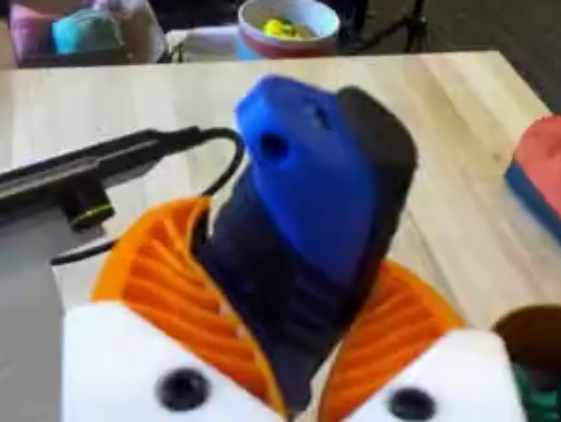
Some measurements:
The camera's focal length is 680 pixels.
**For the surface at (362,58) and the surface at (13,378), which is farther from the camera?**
the surface at (362,58)

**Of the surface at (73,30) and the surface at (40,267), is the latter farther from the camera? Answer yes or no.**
no

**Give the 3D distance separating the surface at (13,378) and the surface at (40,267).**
approx. 4.6 cm

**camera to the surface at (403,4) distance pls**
approx. 318.2 cm

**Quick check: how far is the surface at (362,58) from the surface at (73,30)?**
approx. 42.5 cm

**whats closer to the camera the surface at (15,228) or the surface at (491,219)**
the surface at (15,228)

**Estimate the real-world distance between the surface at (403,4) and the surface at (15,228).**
approx. 314.0 cm

